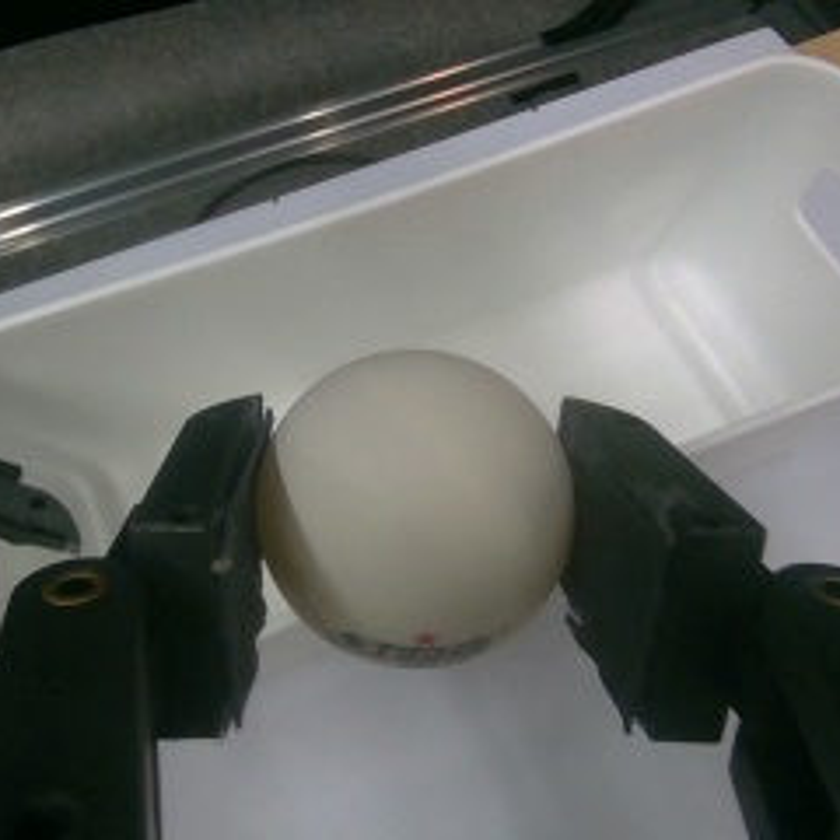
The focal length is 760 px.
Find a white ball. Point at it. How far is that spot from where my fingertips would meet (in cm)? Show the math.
Where the fingertips would meet: pixel (395, 463), depth: about 11.2 cm
White ball: pixel (432, 593), depth: about 8.1 cm
Forward = object depth - fingertip depth = 8.1 - 11.2 = -3.1 cm
Right of the fingertips: about 0.2 cm
Down from the fingertips: about 1.2 cm
Straight-line distance = sqrt(forward^2 + right^2 + down^2) = sqrt((-3.1)^2 + 0.2^2 + 1.2^2) = 3.3 cm
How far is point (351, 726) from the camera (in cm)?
23.8
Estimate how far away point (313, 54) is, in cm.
132.4
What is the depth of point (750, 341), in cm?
27.8
